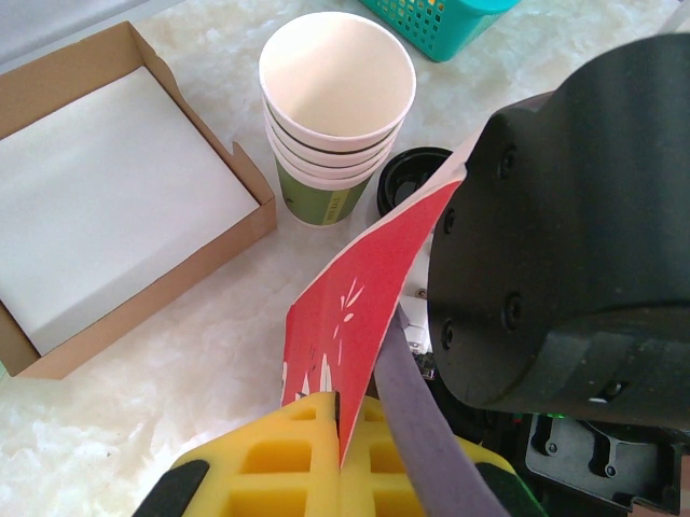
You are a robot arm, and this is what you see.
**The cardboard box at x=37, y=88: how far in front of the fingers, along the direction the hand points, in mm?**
300mm.

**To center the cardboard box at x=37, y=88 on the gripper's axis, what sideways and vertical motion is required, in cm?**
Left: 25.0cm, up: 4.9cm.

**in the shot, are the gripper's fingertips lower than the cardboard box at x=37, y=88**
Yes.

